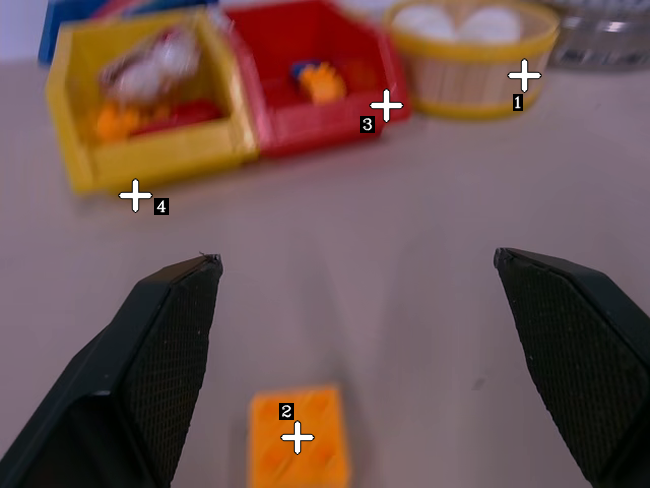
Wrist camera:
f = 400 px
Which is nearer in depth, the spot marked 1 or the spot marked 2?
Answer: The spot marked 2.
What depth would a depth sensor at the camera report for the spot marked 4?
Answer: About 11.1 in.
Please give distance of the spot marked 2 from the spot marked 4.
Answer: About 8.5 in.
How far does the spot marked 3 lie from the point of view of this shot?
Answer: About 11.7 in.
